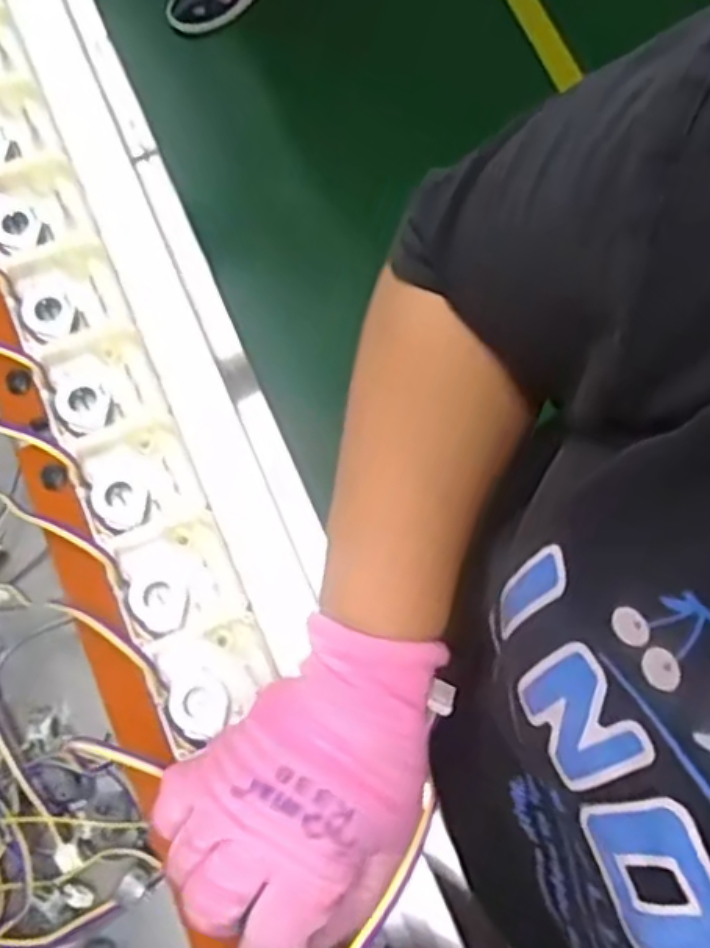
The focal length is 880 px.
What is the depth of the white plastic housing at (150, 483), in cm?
41.2
